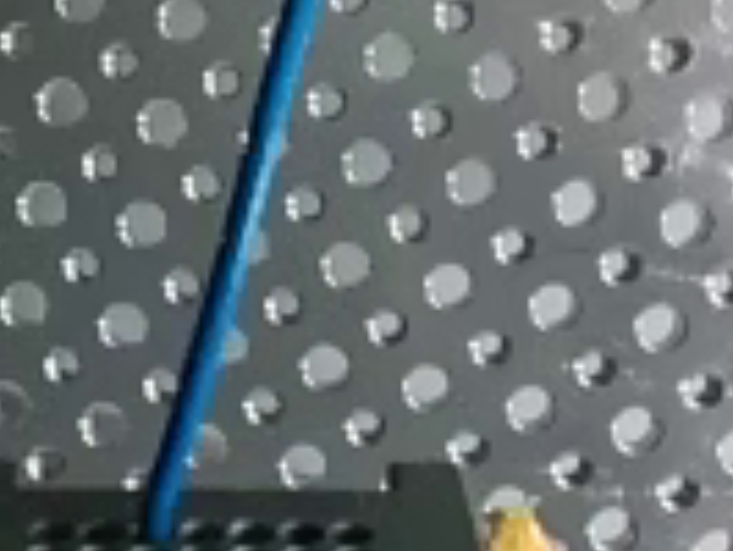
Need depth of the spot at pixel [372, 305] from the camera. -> 31.9 cm
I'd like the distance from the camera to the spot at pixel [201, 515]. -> 12.4 cm
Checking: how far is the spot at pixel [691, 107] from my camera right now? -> 32.0 cm
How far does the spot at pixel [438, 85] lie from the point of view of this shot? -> 31.6 cm
